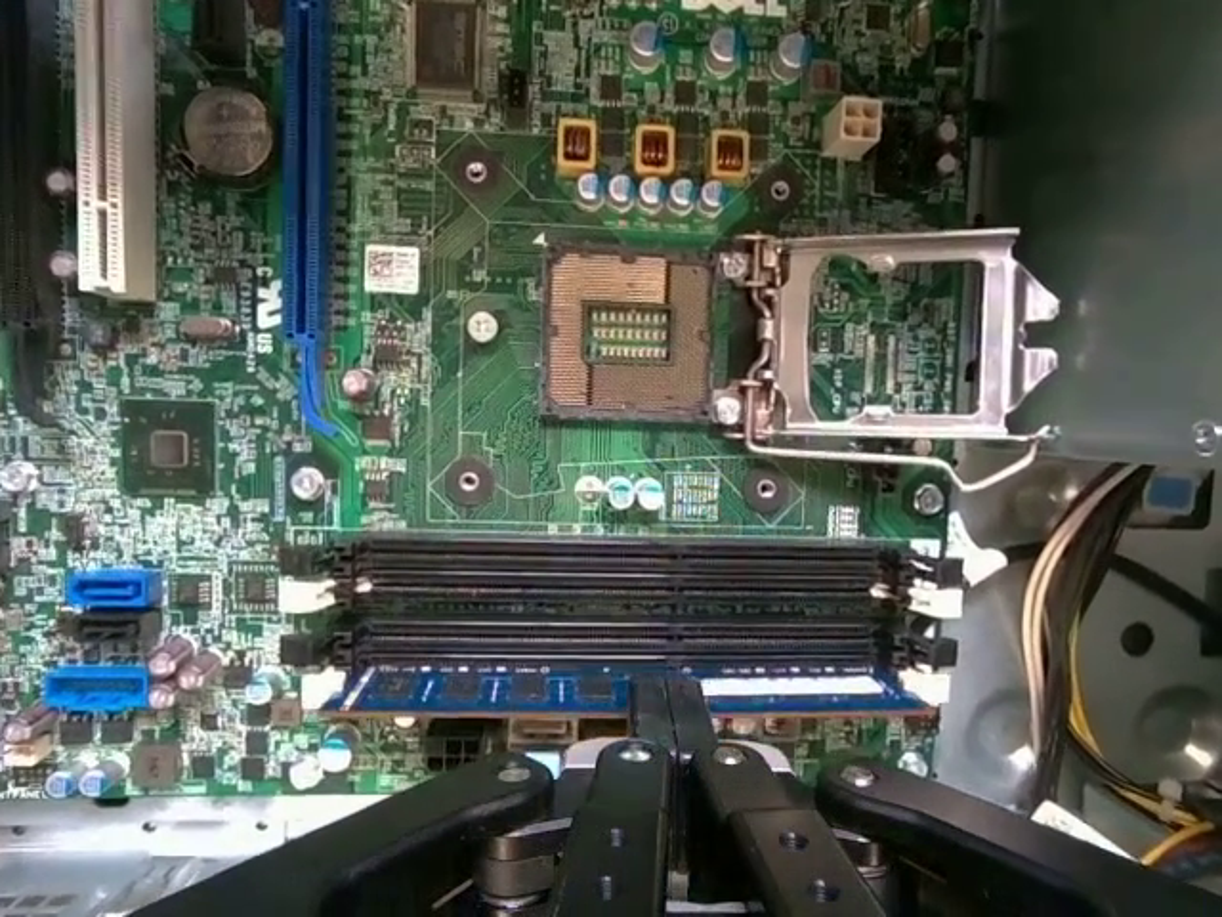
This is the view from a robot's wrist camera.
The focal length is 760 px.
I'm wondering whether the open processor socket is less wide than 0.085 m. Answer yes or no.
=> yes
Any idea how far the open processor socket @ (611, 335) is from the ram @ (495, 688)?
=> 0.089 m
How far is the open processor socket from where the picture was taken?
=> 0.187 m
